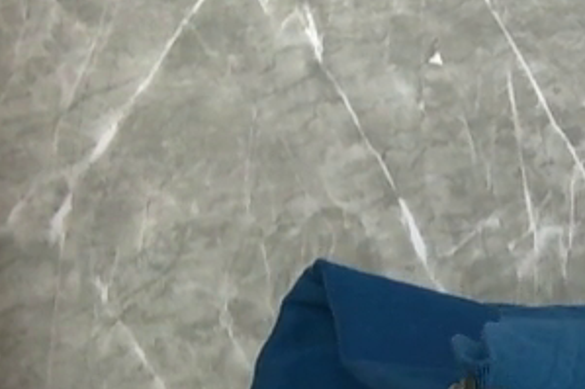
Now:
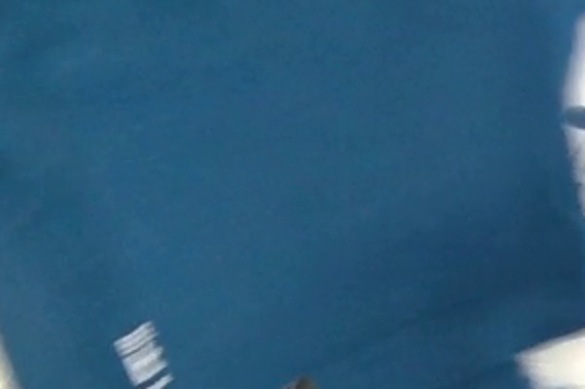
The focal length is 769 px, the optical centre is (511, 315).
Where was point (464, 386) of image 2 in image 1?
out of view
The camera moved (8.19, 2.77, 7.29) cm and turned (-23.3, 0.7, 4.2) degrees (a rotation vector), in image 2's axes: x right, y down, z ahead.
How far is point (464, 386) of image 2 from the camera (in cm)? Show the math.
In image 1: out of view, so can't triangulate
Depth by eye ≈ 28.5 cm
